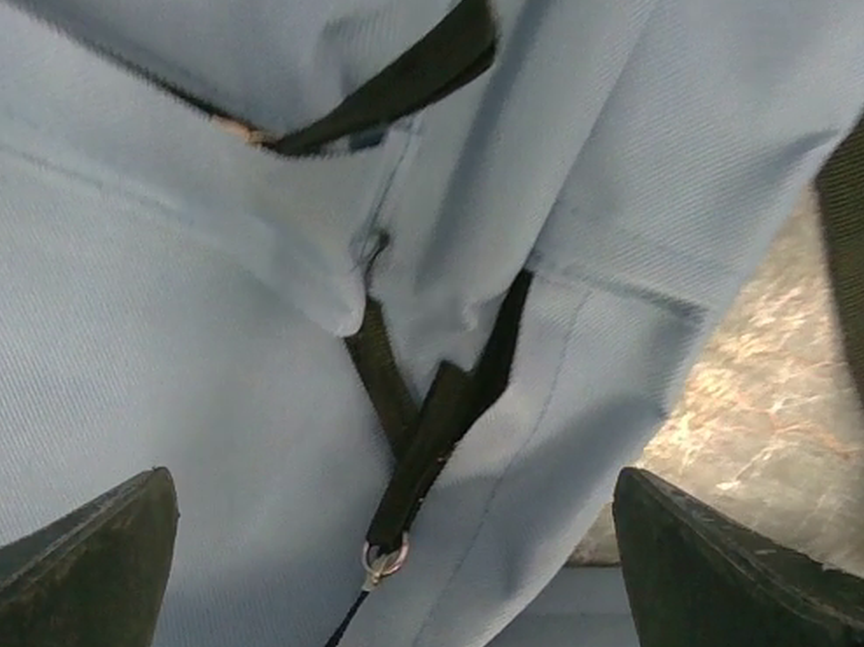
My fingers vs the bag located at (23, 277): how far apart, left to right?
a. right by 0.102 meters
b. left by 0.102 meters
b
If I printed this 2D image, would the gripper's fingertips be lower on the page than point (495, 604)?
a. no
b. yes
a
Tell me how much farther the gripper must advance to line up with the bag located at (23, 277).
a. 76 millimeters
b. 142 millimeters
a
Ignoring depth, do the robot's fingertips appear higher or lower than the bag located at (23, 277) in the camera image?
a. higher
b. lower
b
